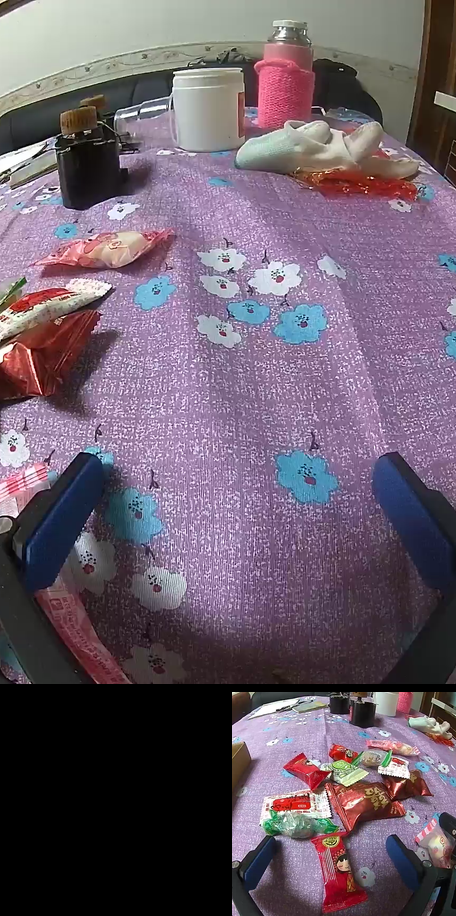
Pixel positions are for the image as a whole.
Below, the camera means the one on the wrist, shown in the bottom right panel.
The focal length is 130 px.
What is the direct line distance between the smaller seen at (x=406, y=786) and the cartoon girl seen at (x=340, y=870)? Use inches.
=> It comes to 4.2 in.
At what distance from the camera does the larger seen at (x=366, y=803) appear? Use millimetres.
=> Depth: 111 mm.
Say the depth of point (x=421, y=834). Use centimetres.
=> Approximately 11.1 cm.
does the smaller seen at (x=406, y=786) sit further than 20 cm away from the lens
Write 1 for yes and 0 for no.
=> 0
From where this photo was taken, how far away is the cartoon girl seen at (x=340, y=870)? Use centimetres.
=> I'd estimate 8.3 cm.
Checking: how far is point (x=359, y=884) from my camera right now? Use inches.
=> Estimated at 3.6 in.
